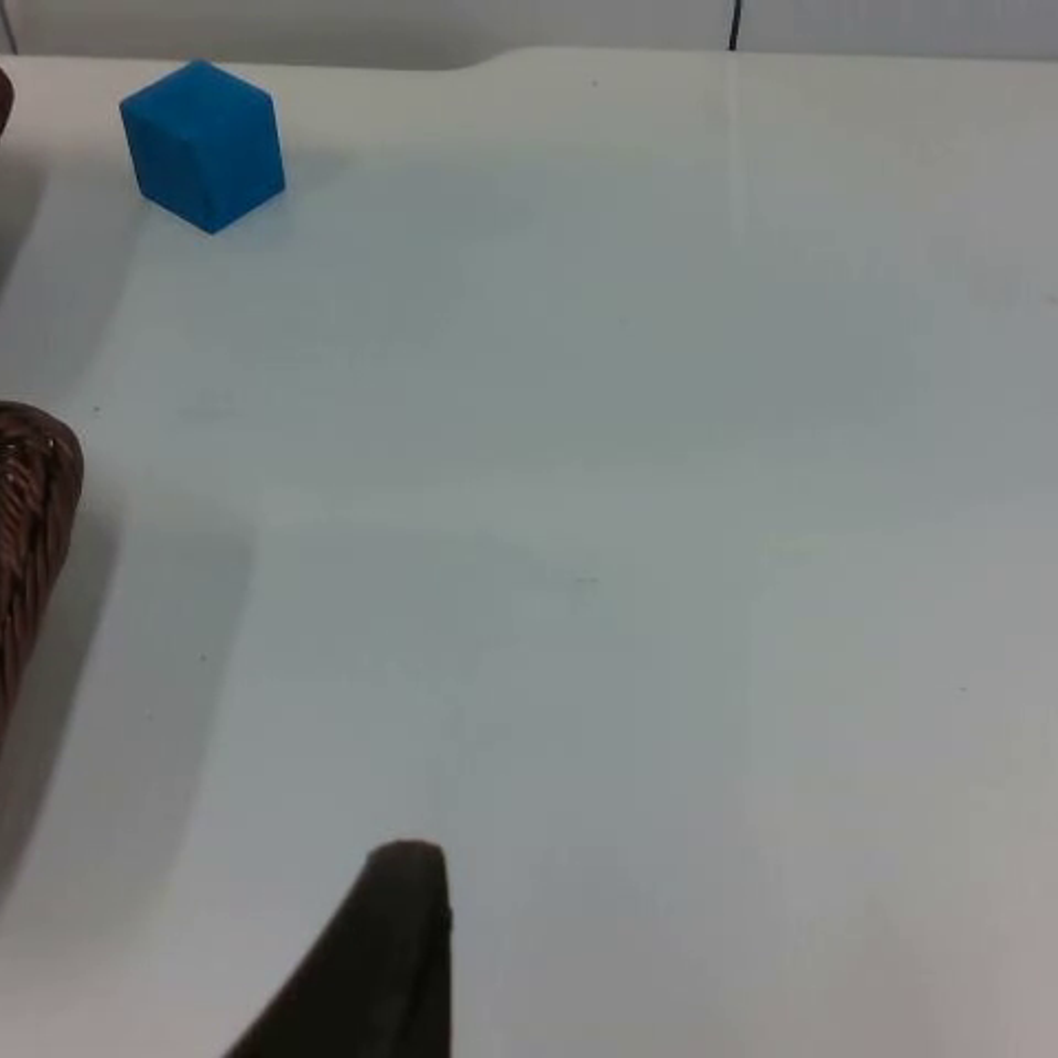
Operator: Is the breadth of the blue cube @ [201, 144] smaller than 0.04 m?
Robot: No
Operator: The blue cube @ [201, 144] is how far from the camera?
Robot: About 59.2 cm.
